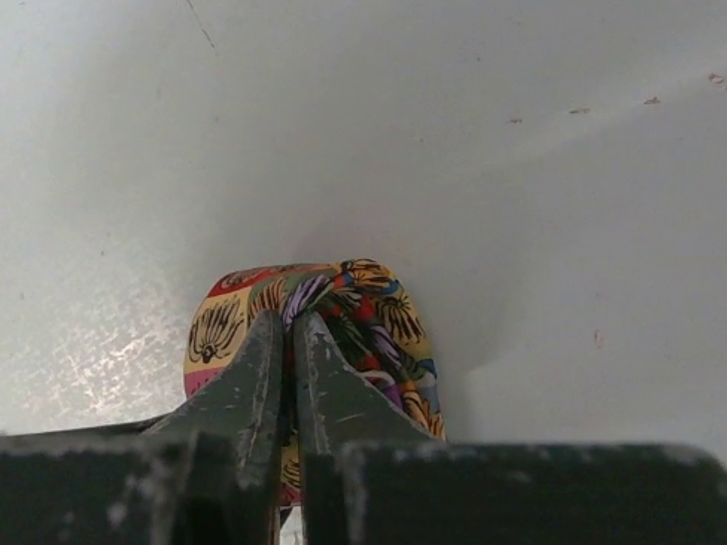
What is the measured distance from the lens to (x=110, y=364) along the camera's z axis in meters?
0.24

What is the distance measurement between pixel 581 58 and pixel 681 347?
73 mm

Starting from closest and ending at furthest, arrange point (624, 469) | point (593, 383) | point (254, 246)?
1. point (624, 469)
2. point (593, 383)
3. point (254, 246)

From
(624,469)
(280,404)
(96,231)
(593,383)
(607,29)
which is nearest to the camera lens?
(624,469)

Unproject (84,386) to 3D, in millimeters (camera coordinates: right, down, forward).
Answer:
(-115, 47, 255)

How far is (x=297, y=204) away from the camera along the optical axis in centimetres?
19.4

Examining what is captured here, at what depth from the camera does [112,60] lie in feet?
0.68

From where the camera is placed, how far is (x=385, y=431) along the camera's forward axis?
0.08 meters

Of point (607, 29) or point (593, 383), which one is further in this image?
point (593, 383)

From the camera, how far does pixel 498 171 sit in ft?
0.55

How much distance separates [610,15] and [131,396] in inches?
8.08

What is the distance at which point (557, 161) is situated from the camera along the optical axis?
0.16 metres

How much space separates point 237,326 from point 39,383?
15.9cm

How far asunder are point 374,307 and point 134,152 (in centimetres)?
10.8

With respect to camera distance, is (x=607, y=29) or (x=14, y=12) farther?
(x=14, y=12)

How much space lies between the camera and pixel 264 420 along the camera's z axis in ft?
0.28

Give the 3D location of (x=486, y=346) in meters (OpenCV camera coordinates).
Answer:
(0.033, 0.020, 0.183)

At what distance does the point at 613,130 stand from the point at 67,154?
0.18 metres

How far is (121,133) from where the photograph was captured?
0.698 ft

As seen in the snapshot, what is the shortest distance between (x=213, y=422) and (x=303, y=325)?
0.05 m

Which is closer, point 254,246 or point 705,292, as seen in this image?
point 705,292

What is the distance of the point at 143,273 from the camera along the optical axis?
226 mm

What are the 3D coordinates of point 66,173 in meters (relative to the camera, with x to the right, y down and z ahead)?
(-0.111, -0.037, 0.228)
